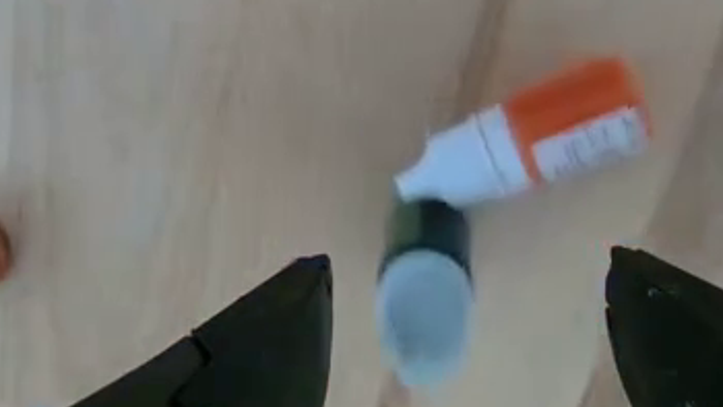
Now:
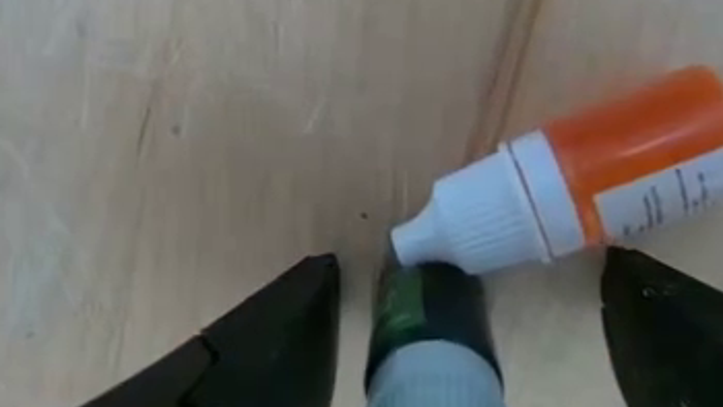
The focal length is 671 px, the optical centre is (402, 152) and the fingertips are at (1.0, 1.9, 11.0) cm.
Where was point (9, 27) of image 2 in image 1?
[127, 32]
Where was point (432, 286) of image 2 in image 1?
[426, 216]
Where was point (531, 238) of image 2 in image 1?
[493, 183]
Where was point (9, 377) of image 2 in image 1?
[127, 283]
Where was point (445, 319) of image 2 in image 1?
[436, 239]
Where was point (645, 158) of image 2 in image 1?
[568, 122]
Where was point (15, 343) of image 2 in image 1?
[132, 258]
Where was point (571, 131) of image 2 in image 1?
[518, 105]
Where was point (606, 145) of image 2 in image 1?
[541, 114]
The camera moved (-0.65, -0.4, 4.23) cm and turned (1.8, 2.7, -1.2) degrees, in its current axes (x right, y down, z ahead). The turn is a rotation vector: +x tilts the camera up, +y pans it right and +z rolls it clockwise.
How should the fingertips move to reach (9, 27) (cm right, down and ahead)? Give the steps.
In image 1: (127, 32)
Lens distortion: small
With the camera's turn undone = (127, 32) rotated by (-1.8, -2.7, 1.2) degrees = (93, 45)
Shift in x = 93 − 9 = 84 px
Pixels from centre = 93 − 402 = -309 px
Depth = (focal length × move right − pixels from centre × move ahead) ÷ shift = (671 × (-0.65) − (-309) × 4.23) ÷ 84 = (-436.15 − (-1307.07)) ÷ 84 = 870.92 ÷ 84 = 10.4 cm
Right of the camera = (x − centre x) × depth ÷ focal length = (9 − 402) × 10.4 ÷ 671 = -6.1 cm
Down from the camera = (y − centre y) × depth ÷ focal length = (27 − 152) × 10.4 ÷ 671 = -1.9 cm
From the fingertips = (right, down, depth) − fingertips = (-6.1, -1.9, 10.4) − (1.0, 1.9, 11.0) = (-7.1, -3.8, -0.6) cm
Between the fingers? no
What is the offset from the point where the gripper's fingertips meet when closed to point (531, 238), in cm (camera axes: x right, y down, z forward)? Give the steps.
In image 1: (493, 183)
Lens distortion: small
With the camera's turn undone = (493, 183) rotated by (-1.8, -2.7, 1.2) degrees = (460, 206)
Shift in x = 460 − 531 = -71 px
Pixels from centre = 460 − 402 = 58 px
Depth = (focal length × move right − pixels from centre × move ahead) ÷ shift = (671 × (-0.65) − 58 × 4.23) ÷ (-71) = (-436.15 − 245.34) ÷ (-71) = -681.49 ÷ (-71) = 9.6 cm
Right of the camera = (x − centre x) × depth ÷ focal length = (531 − 402) × 9.6 ÷ 671 = 1.8 cm
Down from the camera = (y − centre y) × depth ÷ focal length = (238 − 152) × 9.6 ÷ 671 = 1.2 cm
From the fingertips = (right, down, depth) − fingertips = (1.8, 1.2, 9.6) − (1.0, 1.9, 11.0) = (0.8, -0.7, -1.4) cm
Between the fingers? maybe
